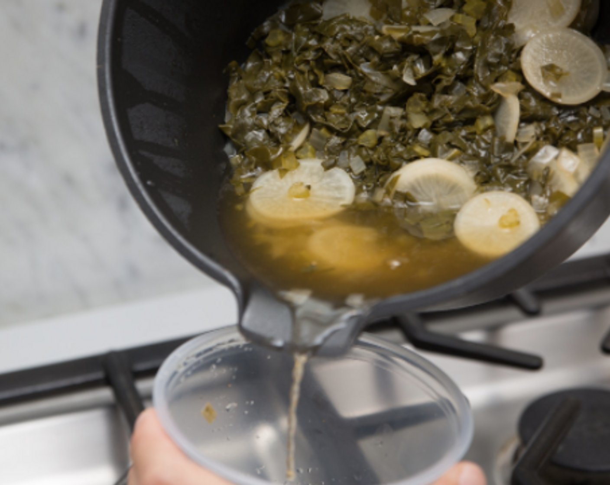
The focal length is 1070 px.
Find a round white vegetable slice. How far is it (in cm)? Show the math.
Location: (300, 194)
Edge pixels: (247, 206), (353, 184)
Size in the image = sqrt((353 - 247)^2 + (206 - 184)^2) = 108 px
True size ≈ 4.2 cm
Distance = focal length * true size / size in the image = 1070 * 4.2 / 108 = 41.6 cm
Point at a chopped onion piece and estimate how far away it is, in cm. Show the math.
Location: (507, 118)
Edge pixels: (505, 140), (511, 95)
Size in the image = sqrt((511 - 505)^2 + (140 - 95)^2) = 45 px
True size ≈ 1.7 cm
Distance = focal length * true size / size in the image = 1070 * 1.7 / 45 = 40.4 cm
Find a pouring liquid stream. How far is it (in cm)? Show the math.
Location: (292, 410)
Edge pixels: (288, 480), (300, 353)
Size in the image = sqrt((300 - 288)^2 + (480 - 353)^2) = 128 px
True size ≈ 4.6 cm
Distance = focal length * true size / size in the image = 1070 * 4.6 / 128 = 38.5 cm
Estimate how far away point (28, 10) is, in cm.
51.7
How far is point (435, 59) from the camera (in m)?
0.41
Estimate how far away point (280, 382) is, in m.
0.41
